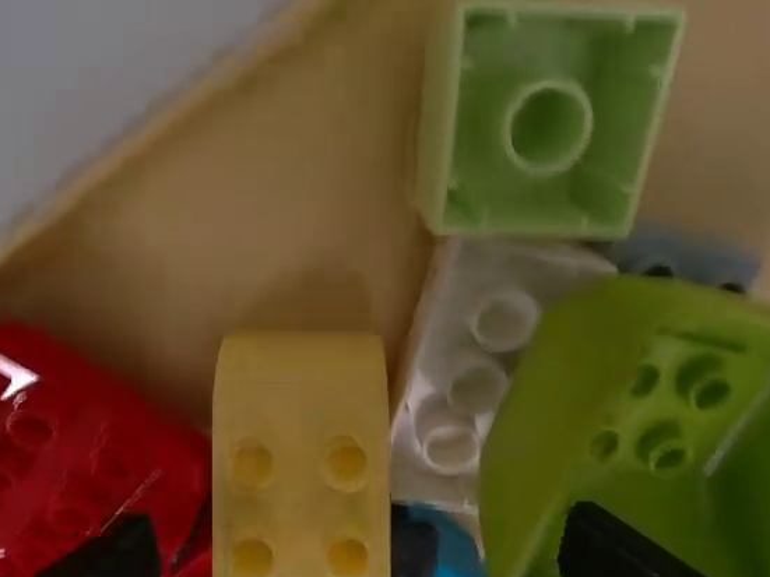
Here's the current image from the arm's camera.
Aiming the end effector at the crowding green block at pixel (551,405) requires, in the camera image, a move up.
From the hand's current position, the yellow block at pixel (301,498) is to the left.
